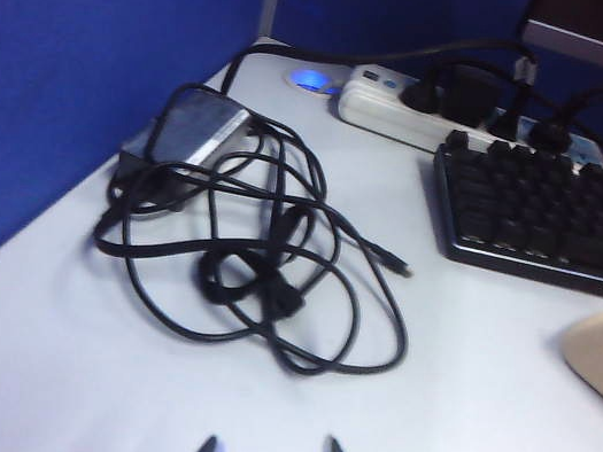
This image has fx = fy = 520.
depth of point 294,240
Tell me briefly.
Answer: Point 294,240 appears at a camera distance of 341 millimetres.
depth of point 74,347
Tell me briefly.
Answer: Point 74,347 appears at a camera distance of 246 millimetres.
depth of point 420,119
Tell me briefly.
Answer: Point 420,119 appears at a camera distance of 485 millimetres.
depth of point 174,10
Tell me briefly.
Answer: Point 174,10 appears at a camera distance of 393 millimetres.
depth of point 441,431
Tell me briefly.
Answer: Point 441,431 appears at a camera distance of 253 millimetres.
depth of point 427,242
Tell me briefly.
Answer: Point 427,242 appears at a camera distance of 380 millimetres.
